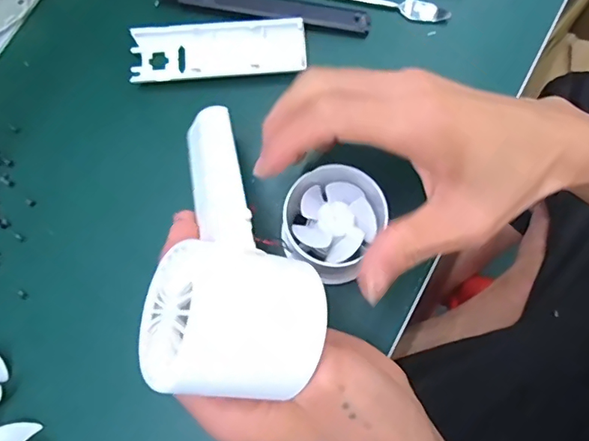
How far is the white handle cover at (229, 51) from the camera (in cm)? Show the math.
Opposite edges: (131, 53), (305, 42)
Physical span ≈ 10.5 cm
Apparent span = √((305 − 131)² + (53 − 42)²) = 174 px
Focal length ≈ 500 px
Distance from the camera = focal length × physical span / apparent span = 500 × 10.5 / 174 = 30.2 cm
